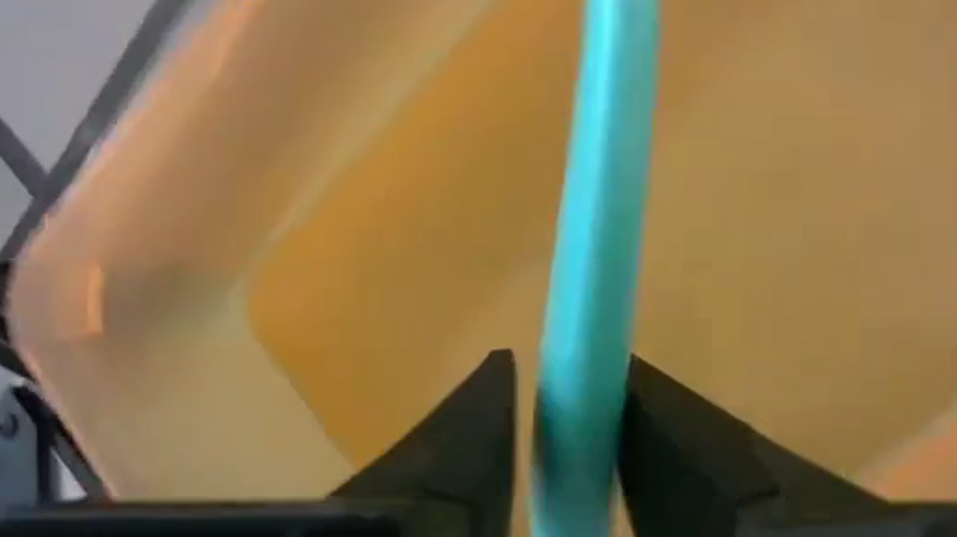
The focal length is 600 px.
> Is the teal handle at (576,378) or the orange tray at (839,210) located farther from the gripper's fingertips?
the orange tray
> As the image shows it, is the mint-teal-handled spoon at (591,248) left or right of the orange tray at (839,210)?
left
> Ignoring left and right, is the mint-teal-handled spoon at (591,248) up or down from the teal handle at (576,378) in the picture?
up
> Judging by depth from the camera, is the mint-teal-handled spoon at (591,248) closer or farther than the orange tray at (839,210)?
closer
